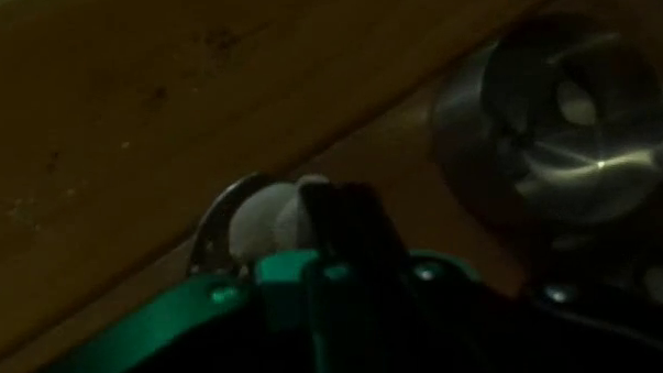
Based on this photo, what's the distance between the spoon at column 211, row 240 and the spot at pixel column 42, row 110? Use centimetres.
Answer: Roughly 5.7 centimetres.
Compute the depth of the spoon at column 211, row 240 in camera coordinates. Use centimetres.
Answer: About 21.6 centimetres from the camera.
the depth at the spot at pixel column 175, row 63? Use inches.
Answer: Somewhere near 8.8 inches.
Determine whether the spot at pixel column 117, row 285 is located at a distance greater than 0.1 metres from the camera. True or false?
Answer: true
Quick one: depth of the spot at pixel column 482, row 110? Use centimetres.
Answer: The camera is 23.3 centimetres from the spot at pixel column 482, row 110.
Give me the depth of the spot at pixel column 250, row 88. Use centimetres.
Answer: Looks like 23.2 centimetres.
